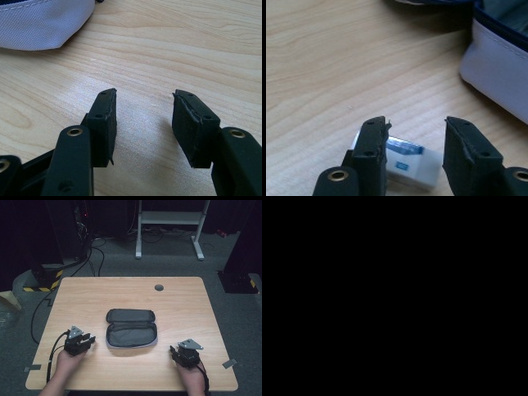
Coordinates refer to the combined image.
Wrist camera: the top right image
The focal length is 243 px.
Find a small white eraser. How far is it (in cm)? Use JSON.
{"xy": [409, 160], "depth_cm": 11.2}
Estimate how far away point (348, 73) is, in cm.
15.4
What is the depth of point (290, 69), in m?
0.153
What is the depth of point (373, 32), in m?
0.179
